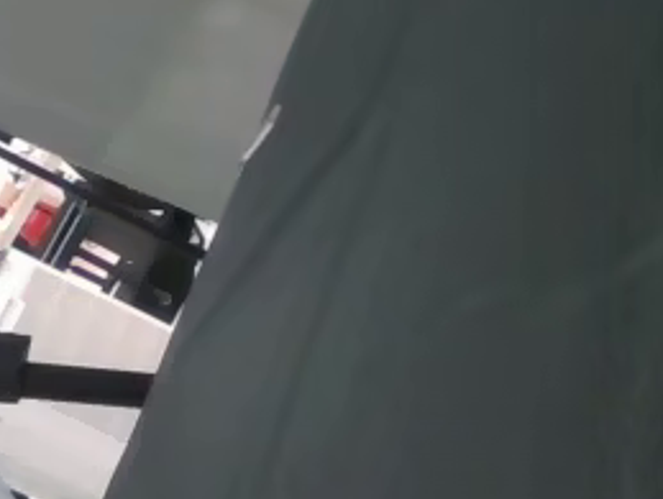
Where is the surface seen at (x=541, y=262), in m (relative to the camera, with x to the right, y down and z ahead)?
(0.048, 0.003, 0.353)

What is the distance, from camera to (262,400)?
547 millimetres

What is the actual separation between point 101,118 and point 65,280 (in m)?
1.390

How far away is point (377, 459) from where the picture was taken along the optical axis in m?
0.394

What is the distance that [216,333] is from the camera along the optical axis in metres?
0.696

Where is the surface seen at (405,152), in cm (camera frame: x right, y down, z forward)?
(2.5, -3.3, 53.4)

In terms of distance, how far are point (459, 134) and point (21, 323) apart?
220.7cm

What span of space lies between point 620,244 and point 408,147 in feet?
0.729

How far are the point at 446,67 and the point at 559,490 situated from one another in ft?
0.903

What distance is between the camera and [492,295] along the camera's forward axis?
1.224 ft

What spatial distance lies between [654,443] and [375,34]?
46.1 centimetres

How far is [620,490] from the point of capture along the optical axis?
263mm

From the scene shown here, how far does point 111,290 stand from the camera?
10.715 feet

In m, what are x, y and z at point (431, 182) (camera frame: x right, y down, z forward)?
(0.031, -0.020, 0.479)

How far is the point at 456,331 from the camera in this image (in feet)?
1.263

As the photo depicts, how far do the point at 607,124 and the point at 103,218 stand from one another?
3.042 m

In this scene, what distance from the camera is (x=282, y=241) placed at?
659 millimetres

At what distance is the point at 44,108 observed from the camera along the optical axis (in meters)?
1.380
